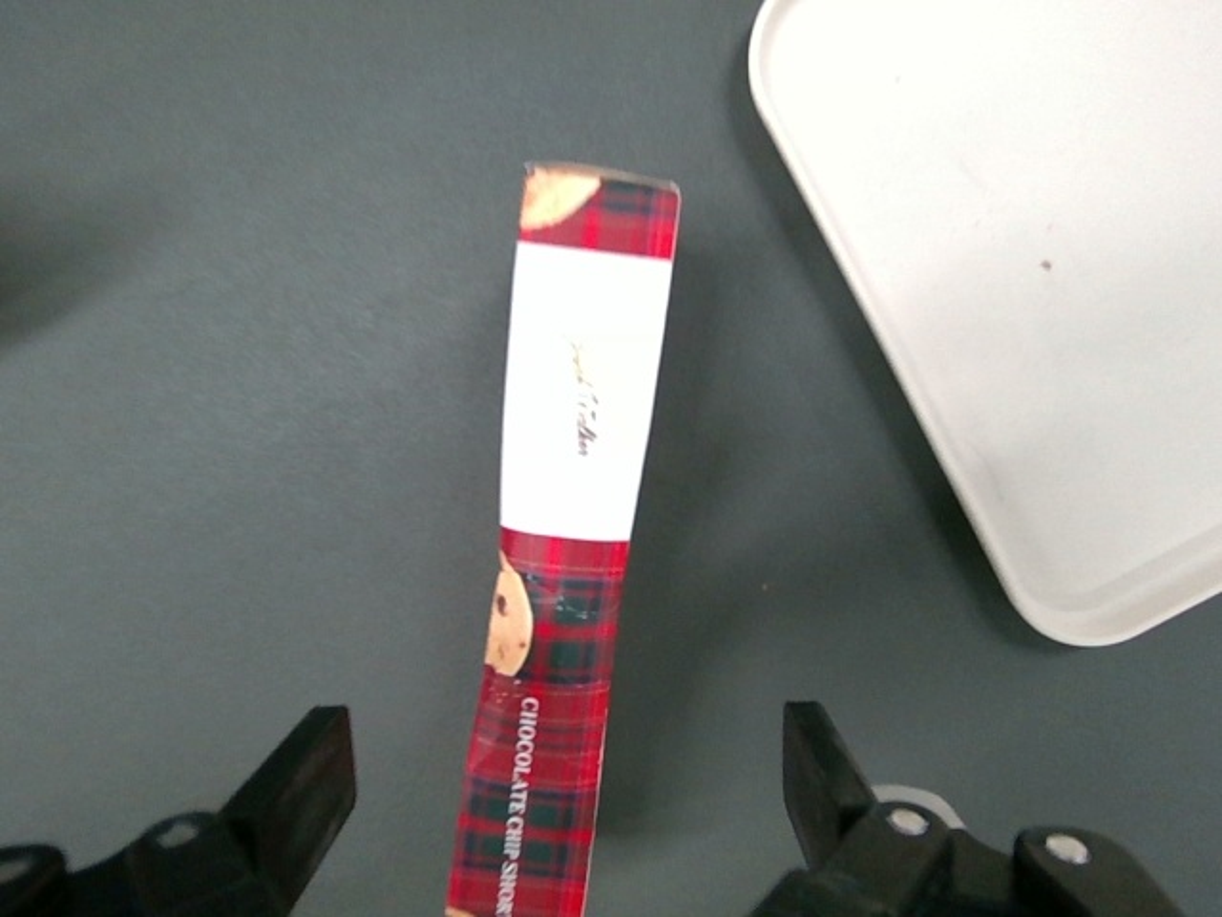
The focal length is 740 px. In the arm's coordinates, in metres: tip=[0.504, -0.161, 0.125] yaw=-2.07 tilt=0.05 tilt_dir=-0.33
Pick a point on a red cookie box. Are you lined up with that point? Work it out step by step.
Red cookie box: pixel (554, 686)
Going straight down, the gripper lands at: (570, 655)
Offset right in the image ≈ -0.005 m
Offset up in the image ≈ -0.008 m
Image right, in the arm's axes = (cos(yaw), sin(yaw)) = (cos(-2.07), sin(-2.07)) = (-0.479, -0.878)
Image up, in the arm's axes = (-sin(yaw), cos(yaw)) = (0.878, -0.479)
Move = offset right · image right + offset up · image up = -0.005 · (-0.479, -0.878) + (-0.008) · (0.878, -0.479) = (-0.005, 0.008) m
Target = tip + move = (0.504, -0.161) + (-0.005, 0.008) = (0.499, -0.153) m
Length of the move = √((-0.005)² + 0.008²) = 0.009 m
Lined up (within 0.02 m)? 0.009 < 0.02, so yes
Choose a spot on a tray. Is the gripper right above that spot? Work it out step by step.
Tray: pixel (1014, 251)
Going straight down, the gripper lands at: (570, 655)
Offset right in the image ≈ 0.156 m
Offset up in the image ≈ 0.115 m
Image right, in the arm's axes = (cos(yaw), sin(yaw)) = (cos(-2.07), sin(-2.07)) = (-0.479, -0.878)
Image up, in the arm's axes = (-sin(yaw), cos(yaw)) = (0.878, -0.479)
Move = offset right · image right + offset up · image up = 0.156 · (-0.479, -0.878) + 0.115 · (0.878, -0.479) = (0.026, -0.192) m
Target = tip + move = (0.504, -0.161) + (0.026, -0.192) = (0.530, -0.353) m
Length of the move = √(0.026² + (-0.192)²) = 0.194 m
Lined up (within 0.02 m)? 0.194 ≥ 0.02, so no
